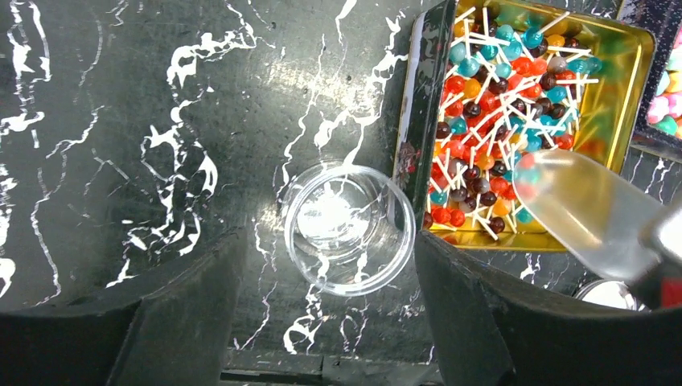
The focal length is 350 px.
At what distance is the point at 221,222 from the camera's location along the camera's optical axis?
25.7 centimetres

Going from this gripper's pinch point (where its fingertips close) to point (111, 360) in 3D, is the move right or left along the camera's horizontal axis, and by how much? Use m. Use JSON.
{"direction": "left", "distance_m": 0.038}

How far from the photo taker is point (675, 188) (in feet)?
1.184

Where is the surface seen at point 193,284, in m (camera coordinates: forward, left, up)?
(0.096, 0.039, -0.024)

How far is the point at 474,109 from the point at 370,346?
0.725 ft

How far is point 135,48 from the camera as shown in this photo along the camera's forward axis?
22.1 cm

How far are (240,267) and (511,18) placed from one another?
0.253m

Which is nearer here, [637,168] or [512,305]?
[512,305]

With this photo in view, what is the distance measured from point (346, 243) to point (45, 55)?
23.7 centimetres

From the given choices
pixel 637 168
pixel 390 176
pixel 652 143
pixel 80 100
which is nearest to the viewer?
pixel 80 100

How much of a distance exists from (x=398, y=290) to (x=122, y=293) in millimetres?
256

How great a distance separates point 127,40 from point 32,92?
66 mm

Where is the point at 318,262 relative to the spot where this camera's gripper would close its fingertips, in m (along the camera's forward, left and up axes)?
(0.133, 0.010, -0.036)

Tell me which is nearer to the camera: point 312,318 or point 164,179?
point 164,179

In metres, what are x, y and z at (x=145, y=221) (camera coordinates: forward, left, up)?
(0.245, 0.134, -0.018)

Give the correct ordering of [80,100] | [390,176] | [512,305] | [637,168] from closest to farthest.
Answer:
[512,305], [80,100], [390,176], [637,168]

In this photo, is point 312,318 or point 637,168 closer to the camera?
point 312,318

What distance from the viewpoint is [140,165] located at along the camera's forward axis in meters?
0.236

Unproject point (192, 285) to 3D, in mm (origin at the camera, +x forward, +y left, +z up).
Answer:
(96, 39, -25)

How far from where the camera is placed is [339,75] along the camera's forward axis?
0.255m

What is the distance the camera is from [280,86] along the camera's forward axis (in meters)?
0.247

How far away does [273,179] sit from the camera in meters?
0.260

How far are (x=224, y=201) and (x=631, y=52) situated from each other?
32.6cm

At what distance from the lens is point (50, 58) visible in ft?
0.694

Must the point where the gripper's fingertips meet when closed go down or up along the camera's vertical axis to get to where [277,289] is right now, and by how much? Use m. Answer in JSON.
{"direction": "down", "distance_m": 0.057}

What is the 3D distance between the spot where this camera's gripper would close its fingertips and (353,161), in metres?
0.131

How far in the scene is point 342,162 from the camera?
0.269 meters
